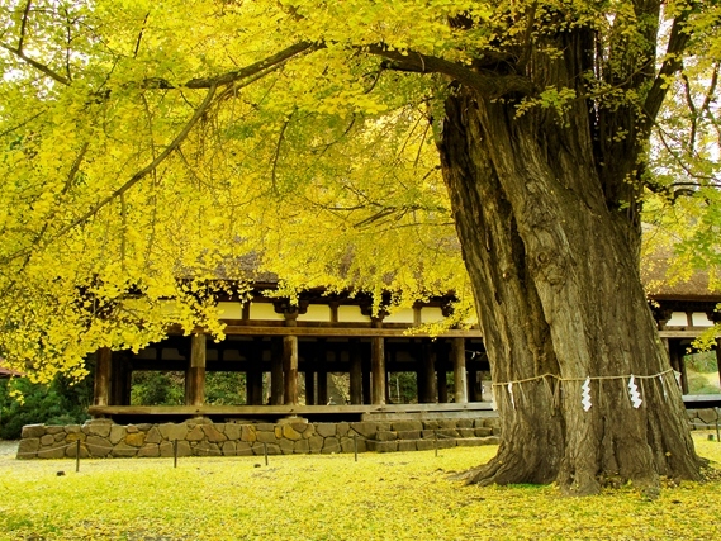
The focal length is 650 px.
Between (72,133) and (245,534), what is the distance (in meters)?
3.02

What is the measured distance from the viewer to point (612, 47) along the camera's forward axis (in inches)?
260

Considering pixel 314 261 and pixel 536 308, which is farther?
pixel 314 261

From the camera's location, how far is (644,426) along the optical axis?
225 inches

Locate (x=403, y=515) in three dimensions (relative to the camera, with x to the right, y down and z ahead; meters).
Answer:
(0.33, 1.89, 5.04)

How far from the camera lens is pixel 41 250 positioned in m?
4.65

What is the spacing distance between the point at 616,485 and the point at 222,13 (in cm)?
532

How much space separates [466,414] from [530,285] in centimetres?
870

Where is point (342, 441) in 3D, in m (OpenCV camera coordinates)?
(-0.35, 3.41, 13.01)

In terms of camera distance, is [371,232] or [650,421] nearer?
[650,421]

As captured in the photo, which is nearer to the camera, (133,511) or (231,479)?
(133,511)

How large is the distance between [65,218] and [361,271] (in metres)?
6.19

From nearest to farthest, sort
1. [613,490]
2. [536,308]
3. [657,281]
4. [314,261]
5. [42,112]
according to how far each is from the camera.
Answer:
[42,112] < [613,490] < [536,308] < [314,261] < [657,281]

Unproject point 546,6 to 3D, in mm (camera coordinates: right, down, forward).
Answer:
(1719, -2432, 5991)

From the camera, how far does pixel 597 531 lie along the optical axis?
412 centimetres

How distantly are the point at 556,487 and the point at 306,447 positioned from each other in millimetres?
7828

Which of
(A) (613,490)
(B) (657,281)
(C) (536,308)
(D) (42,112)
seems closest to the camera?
(D) (42,112)

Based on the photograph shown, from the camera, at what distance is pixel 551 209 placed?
19.9ft

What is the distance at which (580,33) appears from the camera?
22.6 feet

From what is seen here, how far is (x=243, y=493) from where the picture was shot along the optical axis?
22.4 feet

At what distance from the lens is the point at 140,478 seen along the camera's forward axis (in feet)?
27.6

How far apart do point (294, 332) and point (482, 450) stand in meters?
4.42

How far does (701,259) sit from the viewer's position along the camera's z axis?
16.3 ft
